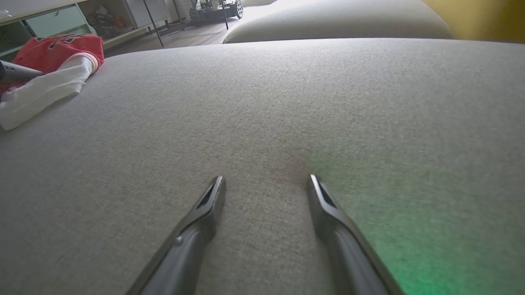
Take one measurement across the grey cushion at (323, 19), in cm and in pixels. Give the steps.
Physical size ≈ 47.3 cm
Opposite edges: (245, 21), (440, 17)
Size in the image = √((440 - 245)² + (21 - 17)²) = 195 px
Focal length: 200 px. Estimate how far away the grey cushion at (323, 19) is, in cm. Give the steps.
Depth = focal length × physical size / size in the image = 200 × 47.3 / 195 = 48.5 cm
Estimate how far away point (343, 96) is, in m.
0.14
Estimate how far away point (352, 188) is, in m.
0.09
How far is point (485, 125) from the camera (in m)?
0.11
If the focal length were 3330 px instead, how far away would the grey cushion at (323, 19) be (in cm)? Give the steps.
Depth = focal length × physical size / size in the image = 3330 × 47.3 / 195 = 807.7 cm
